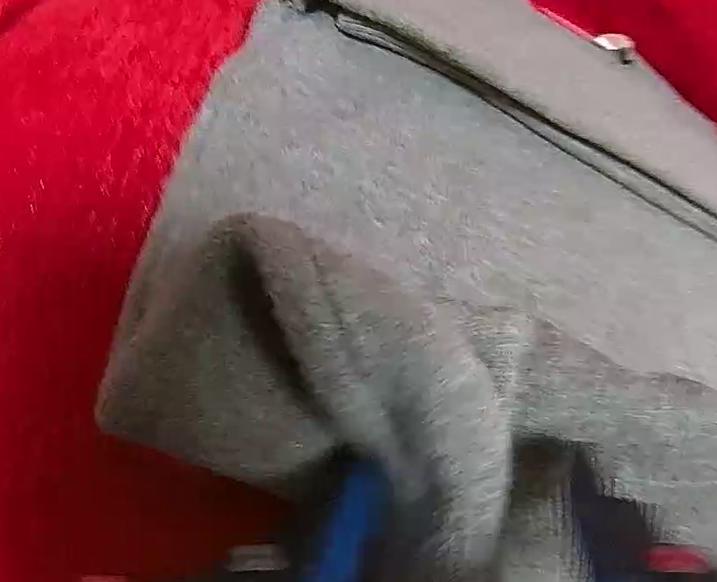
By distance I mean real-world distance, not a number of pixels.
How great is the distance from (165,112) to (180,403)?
100 mm

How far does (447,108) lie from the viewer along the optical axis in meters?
0.204

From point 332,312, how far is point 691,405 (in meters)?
0.094

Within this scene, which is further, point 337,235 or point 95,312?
point 337,235

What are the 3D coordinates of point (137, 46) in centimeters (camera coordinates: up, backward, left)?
(9.0, -17.5, 8.6)

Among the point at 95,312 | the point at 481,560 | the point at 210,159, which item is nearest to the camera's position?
the point at 481,560

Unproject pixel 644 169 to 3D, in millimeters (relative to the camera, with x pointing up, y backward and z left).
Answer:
(61, -229, -135)

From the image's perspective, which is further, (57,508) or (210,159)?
(210,159)

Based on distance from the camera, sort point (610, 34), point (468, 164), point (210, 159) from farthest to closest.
point (610, 34), point (468, 164), point (210, 159)

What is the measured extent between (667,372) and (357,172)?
0.135 m

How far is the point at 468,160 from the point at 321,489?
13.4 cm

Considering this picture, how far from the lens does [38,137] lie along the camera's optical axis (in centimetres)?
14.3

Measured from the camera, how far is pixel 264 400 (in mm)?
108

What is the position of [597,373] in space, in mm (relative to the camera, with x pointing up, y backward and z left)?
(-21, -123, -59)

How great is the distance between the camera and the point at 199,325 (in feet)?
0.347

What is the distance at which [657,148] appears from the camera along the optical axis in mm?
250

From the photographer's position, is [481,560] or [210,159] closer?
[481,560]

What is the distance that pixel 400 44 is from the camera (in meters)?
0.206

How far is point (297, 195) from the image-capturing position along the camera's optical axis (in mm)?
151

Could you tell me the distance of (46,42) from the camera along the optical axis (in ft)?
0.557

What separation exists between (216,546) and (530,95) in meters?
0.203

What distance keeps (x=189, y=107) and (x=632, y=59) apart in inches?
15.04

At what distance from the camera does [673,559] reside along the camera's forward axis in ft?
0.221
